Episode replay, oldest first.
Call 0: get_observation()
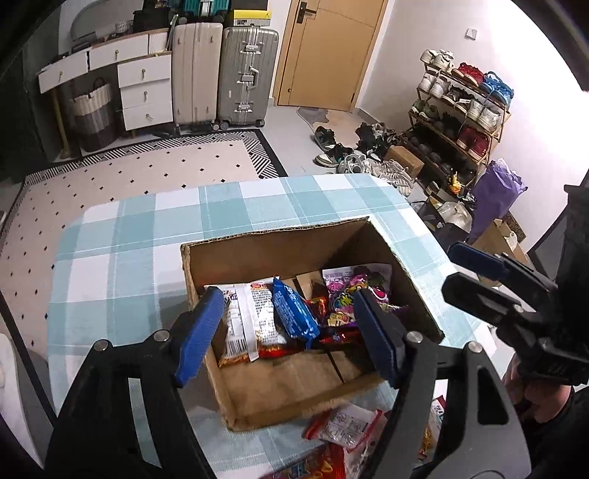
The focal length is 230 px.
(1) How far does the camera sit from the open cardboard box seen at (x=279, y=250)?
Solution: 23.1 cm
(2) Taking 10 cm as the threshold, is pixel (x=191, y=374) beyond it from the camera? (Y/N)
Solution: N
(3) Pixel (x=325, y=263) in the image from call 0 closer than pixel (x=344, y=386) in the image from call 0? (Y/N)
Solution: N
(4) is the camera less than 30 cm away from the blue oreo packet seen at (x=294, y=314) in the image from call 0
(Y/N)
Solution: Y
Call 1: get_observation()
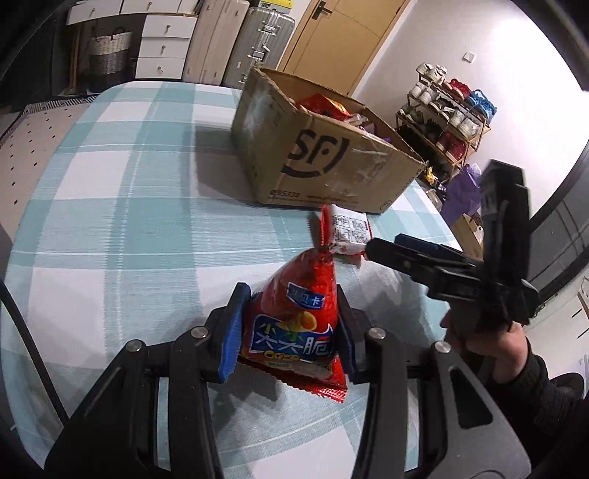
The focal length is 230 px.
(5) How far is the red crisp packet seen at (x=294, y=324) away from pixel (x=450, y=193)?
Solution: 161.3 cm
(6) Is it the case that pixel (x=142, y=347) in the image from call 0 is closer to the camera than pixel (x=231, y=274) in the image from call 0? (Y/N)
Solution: Y
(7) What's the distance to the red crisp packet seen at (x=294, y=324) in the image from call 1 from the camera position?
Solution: 9.0 cm
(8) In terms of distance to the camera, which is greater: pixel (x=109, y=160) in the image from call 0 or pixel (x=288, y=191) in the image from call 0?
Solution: pixel (x=109, y=160) in the image from call 0
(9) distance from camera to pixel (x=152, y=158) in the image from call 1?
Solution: 21.3 cm
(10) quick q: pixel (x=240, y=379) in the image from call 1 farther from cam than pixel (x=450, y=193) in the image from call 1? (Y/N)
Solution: N
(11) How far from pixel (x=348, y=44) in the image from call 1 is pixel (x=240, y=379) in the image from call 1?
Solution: 265.8 cm
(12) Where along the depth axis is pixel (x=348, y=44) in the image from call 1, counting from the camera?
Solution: 171.0 cm
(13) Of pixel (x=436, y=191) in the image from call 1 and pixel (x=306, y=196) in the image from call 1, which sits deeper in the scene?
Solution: pixel (x=436, y=191) in the image from call 1
